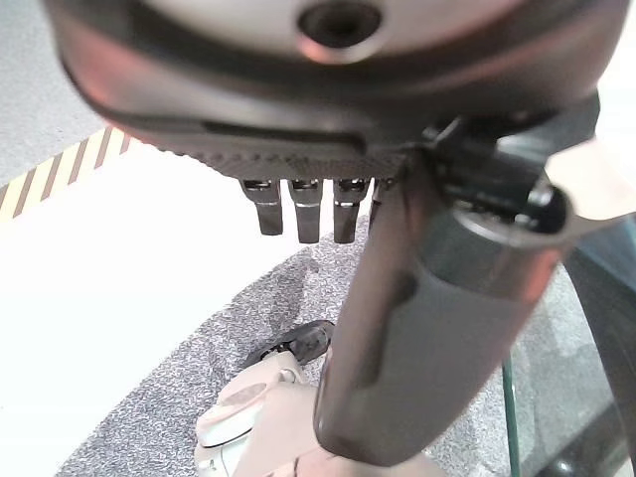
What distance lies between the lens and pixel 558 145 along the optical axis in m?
0.060

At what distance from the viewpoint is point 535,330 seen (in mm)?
688

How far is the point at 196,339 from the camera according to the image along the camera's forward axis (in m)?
0.592

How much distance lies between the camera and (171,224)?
2.080 feet

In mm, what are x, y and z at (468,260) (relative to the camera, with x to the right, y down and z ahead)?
(27, 2, 61)

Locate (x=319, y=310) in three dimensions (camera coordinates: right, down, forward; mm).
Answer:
(-30, 131, 636)

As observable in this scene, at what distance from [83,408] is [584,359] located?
1046 millimetres

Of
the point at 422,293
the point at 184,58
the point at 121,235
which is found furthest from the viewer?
the point at 121,235

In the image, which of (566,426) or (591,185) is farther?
(566,426)

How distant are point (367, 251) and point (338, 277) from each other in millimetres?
572

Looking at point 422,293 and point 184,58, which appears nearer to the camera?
point 184,58

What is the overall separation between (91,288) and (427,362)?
28.07 inches

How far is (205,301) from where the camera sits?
1.998 ft

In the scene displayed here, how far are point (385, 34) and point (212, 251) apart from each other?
64.4cm

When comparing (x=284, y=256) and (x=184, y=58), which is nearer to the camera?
(x=184, y=58)

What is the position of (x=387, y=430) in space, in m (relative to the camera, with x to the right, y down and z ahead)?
(0.018, 0.061, 0.101)

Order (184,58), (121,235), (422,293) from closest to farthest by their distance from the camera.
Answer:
(184,58)
(422,293)
(121,235)

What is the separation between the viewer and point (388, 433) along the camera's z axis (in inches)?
4.01

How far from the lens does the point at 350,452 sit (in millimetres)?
128

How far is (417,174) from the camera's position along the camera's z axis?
2.46 inches

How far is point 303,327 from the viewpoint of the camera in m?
0.609

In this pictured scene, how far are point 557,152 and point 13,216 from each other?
89.1 centimetres

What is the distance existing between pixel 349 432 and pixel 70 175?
0.807m
